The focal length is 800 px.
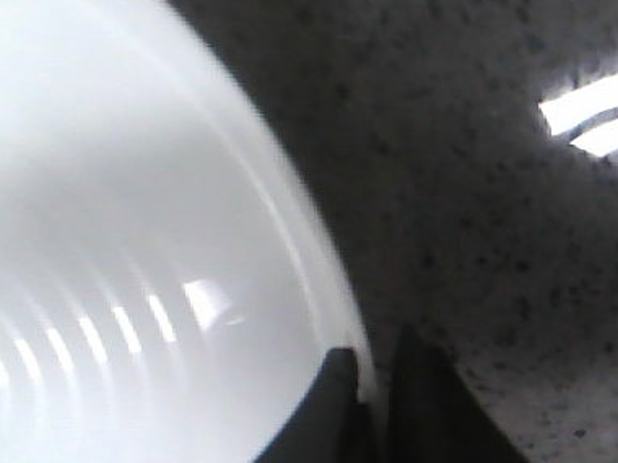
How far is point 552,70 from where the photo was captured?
0.422 feet

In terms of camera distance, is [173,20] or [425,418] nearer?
[425,418]

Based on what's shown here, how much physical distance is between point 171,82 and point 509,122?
0.058 m

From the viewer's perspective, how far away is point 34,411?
6.18 inches

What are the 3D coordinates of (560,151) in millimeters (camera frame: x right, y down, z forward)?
(43, -14, 132)

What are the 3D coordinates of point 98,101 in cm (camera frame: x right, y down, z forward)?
(-3.5, -2.2, 13.8)

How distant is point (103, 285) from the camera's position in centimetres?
14.8

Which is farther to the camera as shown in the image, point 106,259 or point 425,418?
point 106,259

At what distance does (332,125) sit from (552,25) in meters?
0.040

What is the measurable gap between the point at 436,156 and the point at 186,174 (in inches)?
1.70

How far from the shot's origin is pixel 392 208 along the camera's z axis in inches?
5.52

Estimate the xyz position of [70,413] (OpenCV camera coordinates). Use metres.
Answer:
(-0.044, 0.034, 0.156)

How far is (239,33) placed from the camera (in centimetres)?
13.6

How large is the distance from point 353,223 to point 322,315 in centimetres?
1.7

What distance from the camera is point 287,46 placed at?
0.442 feet

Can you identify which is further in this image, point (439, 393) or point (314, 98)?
point (314, 98)

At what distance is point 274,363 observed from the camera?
5.77 inches

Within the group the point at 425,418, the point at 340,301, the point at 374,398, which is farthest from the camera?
the point at 340,301

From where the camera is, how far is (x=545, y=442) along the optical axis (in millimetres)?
149

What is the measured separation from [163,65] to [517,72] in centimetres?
5.9

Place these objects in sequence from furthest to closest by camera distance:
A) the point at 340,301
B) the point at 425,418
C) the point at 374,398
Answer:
1. the point at 340,301
2. the point at 374,398
3. the point at 425,418

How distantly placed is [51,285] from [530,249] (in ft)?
0.282

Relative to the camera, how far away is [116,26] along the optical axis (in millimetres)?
136
